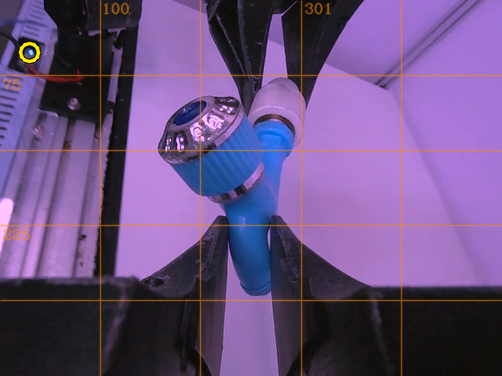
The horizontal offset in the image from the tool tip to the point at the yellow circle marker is 28.3 cm left.
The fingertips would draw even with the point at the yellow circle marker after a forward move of 30.1 cm.
